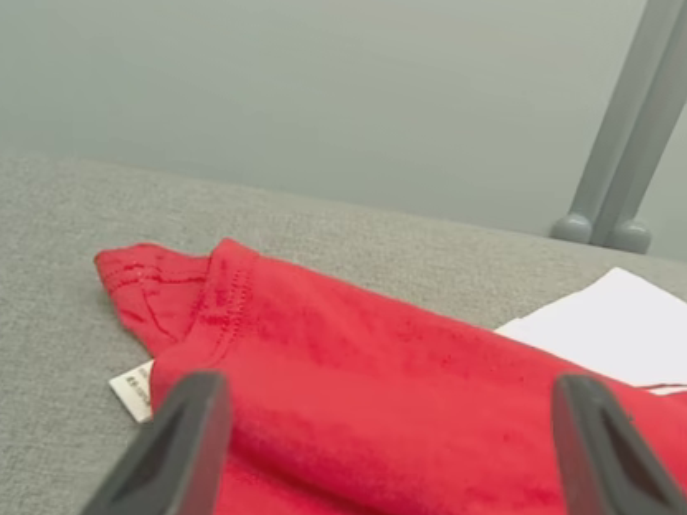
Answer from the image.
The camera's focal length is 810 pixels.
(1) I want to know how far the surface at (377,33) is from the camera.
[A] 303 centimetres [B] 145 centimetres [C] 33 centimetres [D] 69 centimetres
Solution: D
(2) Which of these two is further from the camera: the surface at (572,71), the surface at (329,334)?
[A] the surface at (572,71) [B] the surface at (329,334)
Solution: A
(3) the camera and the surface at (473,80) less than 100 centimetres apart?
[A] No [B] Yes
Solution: B
